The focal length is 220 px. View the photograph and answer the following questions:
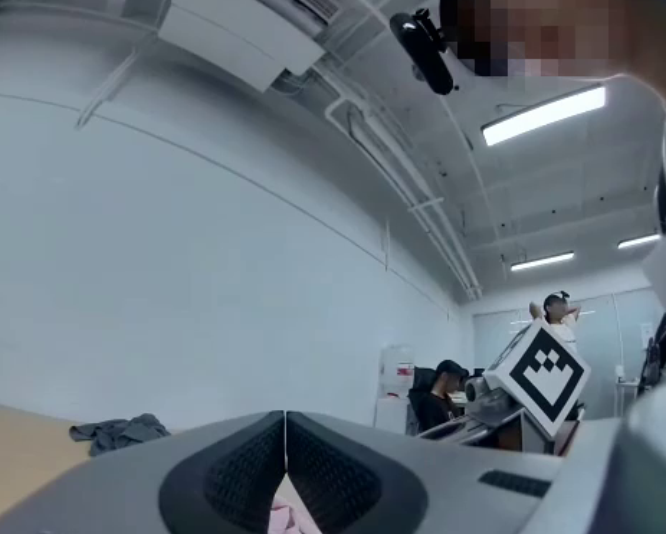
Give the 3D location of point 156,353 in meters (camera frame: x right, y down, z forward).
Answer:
(-0.730, 0.344, 0.661)

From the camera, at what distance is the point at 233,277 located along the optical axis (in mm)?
1051

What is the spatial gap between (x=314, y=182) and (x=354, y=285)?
94.5 cm

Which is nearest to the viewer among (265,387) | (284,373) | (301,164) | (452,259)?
(265,387)

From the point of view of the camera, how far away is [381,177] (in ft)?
9.559

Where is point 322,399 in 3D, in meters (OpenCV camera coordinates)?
(-0.039, 0.884, 1.290)

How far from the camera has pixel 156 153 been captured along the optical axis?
873mm

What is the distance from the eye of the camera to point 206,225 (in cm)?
100.4

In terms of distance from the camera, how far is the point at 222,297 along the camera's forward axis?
0.971 metres

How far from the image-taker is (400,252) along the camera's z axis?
9.436ft

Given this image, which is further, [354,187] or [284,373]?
[354,187]

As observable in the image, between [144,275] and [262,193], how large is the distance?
889mm

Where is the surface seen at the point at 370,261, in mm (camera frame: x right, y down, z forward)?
(370, -60, 2195)

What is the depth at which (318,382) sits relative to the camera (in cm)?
130.3

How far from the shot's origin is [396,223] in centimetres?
301.2

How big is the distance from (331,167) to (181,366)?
2.101 m

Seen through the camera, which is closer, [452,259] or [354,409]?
[354,409]

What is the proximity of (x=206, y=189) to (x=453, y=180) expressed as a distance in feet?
11.864

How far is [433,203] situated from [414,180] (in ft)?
1.168

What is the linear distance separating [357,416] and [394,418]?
333 mm

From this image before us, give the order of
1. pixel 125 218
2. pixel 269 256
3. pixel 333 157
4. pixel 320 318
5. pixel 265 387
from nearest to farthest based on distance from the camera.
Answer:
pixel 125 218 → pixel 265 387 → pixel 269 256 → pixel 320 318 → pixel 333 157

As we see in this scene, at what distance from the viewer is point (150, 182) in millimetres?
823
